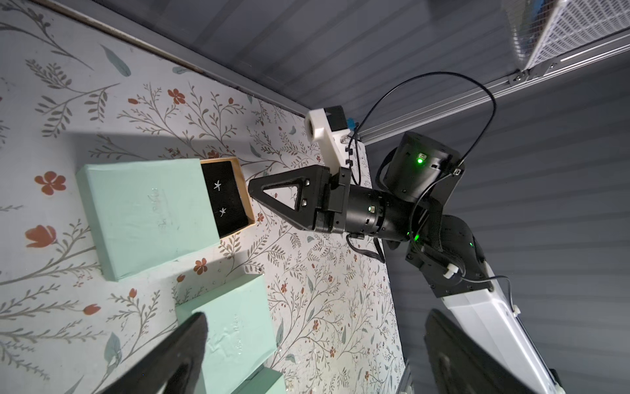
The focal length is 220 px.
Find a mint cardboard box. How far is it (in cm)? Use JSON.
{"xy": [147, 207], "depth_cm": 19.7}
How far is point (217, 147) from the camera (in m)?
0.303
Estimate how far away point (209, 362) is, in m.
0.215
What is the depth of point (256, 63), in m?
0.372
